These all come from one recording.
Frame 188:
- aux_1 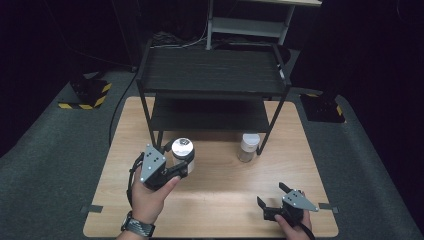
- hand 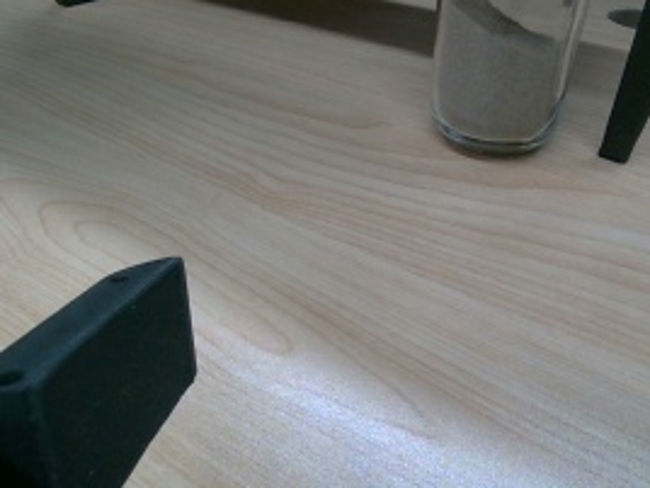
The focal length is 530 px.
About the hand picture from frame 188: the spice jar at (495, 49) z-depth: 21 cm.
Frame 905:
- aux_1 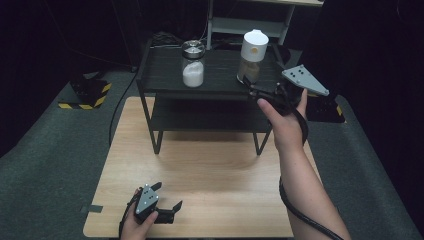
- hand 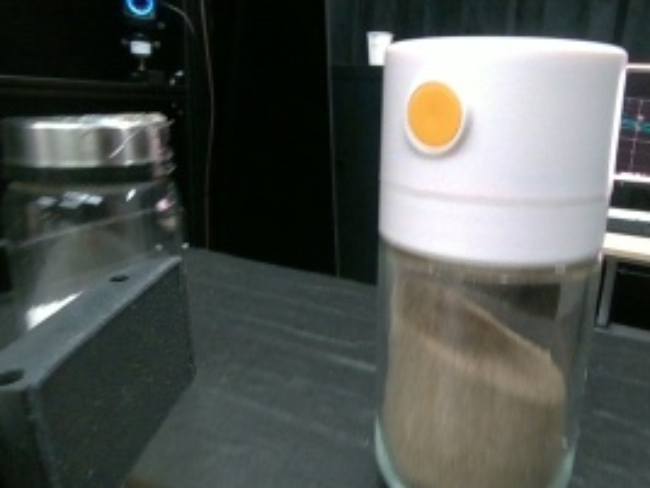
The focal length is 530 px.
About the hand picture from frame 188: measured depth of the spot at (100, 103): 29 cm.
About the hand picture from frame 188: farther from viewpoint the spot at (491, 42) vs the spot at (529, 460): The spot at (491, 42).
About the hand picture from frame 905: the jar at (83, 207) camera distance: 19 cm.
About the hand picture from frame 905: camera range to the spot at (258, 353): 27 cm.
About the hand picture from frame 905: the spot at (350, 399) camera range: 23 cm.
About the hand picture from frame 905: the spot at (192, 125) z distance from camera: 143 cm.
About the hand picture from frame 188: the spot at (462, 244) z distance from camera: 20 cm.
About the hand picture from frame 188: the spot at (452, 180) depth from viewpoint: 23 cm.
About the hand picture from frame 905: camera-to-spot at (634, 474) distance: 17 cm.
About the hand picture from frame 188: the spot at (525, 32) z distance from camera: 20 cm.
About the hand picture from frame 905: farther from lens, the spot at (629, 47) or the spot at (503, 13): The spot at (503, 13).
